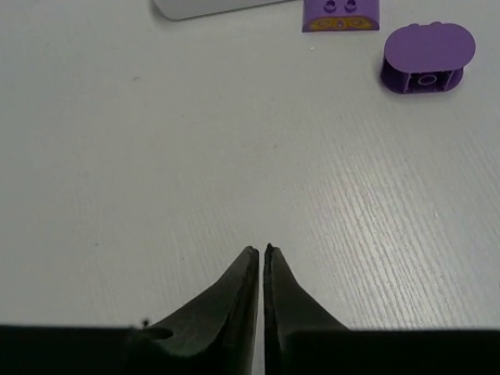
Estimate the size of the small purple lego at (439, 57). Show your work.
Real size ~ 6.1 cm
Endpoints: (384, 57), (472, 57)
Size in pixels = 472 - 384 = 88 px
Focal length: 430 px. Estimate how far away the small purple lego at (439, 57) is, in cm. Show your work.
Distance from the camera = focal length * real size / size in pixels = 430 * 6.1 / 88 = 29.8 cm
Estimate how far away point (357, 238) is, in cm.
30.7
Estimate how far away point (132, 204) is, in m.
0.336
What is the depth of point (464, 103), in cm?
32.1
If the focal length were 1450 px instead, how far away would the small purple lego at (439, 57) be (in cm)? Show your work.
Distance from the camera = focal length * real size / size in pixels = 1450 * 6.1 / 88 = 100.5 cm
